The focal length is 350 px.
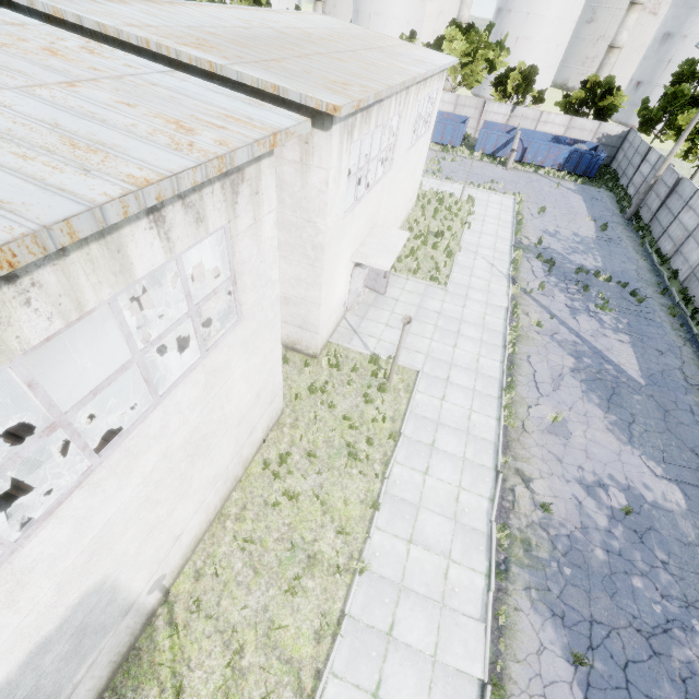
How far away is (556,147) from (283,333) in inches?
1407

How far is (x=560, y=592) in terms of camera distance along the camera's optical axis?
8547 mm

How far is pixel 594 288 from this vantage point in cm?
1920

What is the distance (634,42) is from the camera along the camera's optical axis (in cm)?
7575

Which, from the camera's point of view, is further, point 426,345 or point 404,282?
point 404,282

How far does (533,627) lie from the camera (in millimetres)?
7984

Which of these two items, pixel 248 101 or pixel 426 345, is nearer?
pixel 248 101

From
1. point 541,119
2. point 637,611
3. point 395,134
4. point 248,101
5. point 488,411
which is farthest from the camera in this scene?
point 541,119

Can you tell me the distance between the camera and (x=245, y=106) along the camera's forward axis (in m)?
5.72

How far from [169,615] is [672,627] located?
11.5m

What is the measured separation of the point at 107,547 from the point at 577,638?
9.87 meters

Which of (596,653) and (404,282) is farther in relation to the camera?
(404,282)

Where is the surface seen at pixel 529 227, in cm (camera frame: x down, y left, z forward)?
(-842, -1243, 2417)

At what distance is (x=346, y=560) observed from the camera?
852 centimetres

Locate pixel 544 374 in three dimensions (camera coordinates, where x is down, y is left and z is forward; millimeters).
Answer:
(982, -7788, 13961)

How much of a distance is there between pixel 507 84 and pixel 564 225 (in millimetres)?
24369

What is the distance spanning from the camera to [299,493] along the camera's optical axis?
376 inches

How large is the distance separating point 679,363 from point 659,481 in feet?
24.2

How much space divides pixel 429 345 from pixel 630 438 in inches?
298

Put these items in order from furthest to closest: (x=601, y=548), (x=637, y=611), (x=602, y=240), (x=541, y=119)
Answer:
(x=541, y=119), (x=602, y=240), (x=601, y=548), (x=637, y=611)

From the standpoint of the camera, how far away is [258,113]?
18.5ft

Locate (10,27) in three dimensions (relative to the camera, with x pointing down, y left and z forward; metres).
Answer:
(-5.47, 5.77, 5.95)

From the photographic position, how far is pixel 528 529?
31.3 ft
